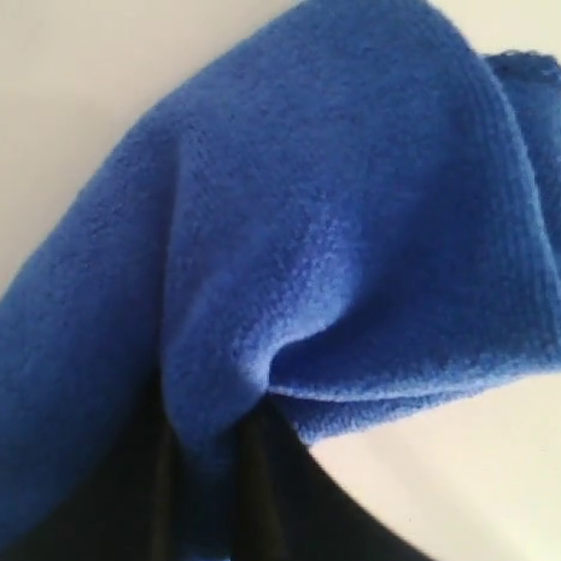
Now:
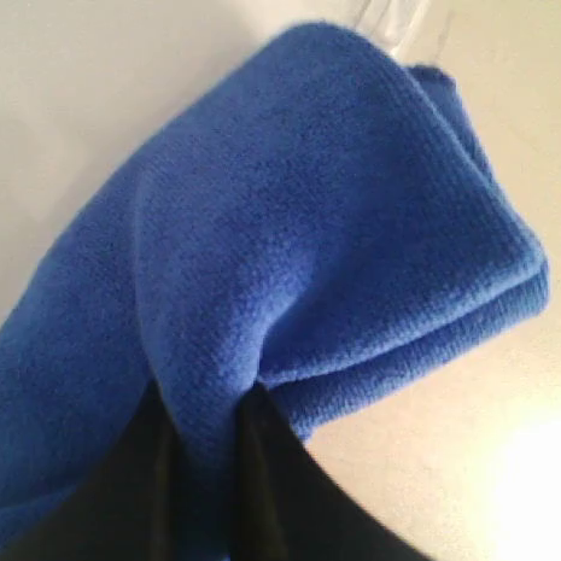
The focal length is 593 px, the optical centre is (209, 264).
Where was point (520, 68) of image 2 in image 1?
out of view
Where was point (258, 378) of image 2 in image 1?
moved
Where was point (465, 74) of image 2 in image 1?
out of view
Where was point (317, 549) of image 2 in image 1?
on the gripper
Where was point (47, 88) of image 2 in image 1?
out of view
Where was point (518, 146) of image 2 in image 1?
out of view
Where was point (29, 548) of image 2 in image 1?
on the gripper
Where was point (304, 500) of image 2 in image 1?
on the gripper
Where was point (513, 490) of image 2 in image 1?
out of view
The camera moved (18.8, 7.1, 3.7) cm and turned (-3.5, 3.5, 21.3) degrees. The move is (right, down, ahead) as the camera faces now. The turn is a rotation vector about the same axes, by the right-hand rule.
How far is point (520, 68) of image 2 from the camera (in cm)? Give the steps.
Match in image 1: out of view, so can't triangulate
Depth ≈ 20.1 cm
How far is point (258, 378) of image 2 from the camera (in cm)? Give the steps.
Match in image 1: it moved, so can't triangulate
Depth ≈ 11.8 cm
